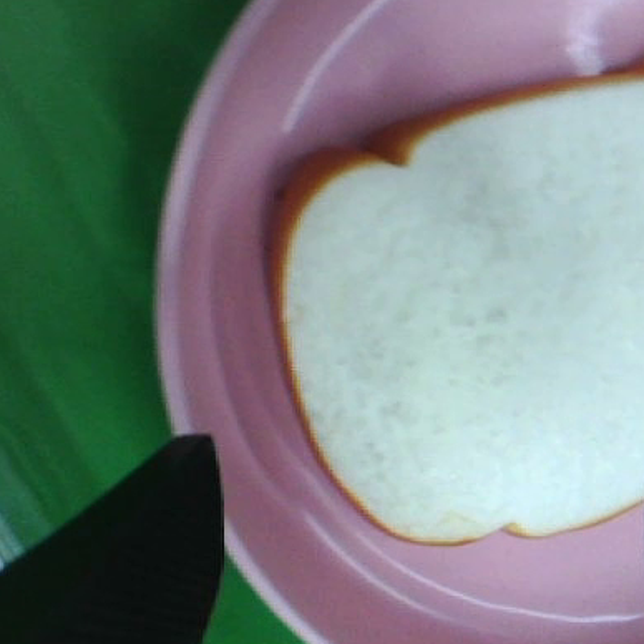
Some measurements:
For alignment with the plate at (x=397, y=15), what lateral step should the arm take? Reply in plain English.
Measured sideways from the fingers, the position of the plate is 0.6 cm to the left.
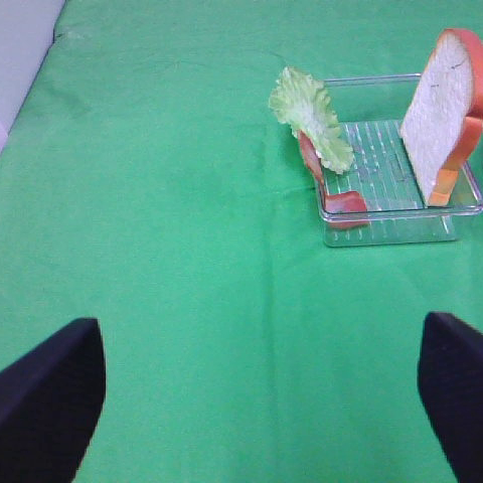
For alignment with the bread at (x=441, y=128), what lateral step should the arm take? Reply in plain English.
Measured sideways from the fingers, the position of the bread at (x=441, y=128) is 16.2 cm to the right.
